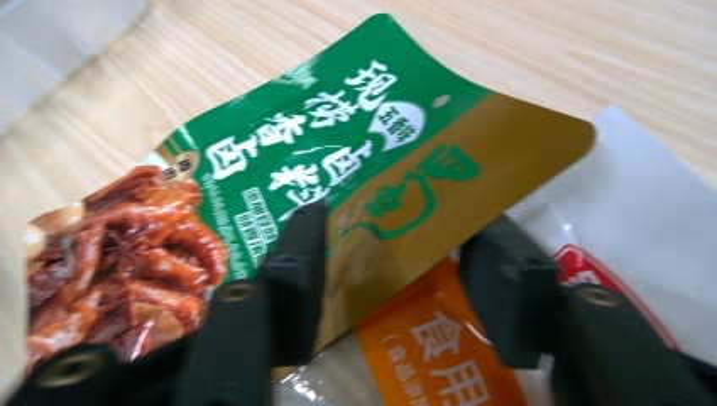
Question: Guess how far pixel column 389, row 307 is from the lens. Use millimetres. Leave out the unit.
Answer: 105

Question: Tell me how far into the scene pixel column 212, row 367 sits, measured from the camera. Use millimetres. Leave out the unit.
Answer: 53

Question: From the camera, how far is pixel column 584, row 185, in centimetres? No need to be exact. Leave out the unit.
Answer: 10

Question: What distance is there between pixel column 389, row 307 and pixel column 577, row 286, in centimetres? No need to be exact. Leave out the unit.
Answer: 5

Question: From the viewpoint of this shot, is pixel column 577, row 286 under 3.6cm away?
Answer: No

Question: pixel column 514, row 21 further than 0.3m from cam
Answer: No

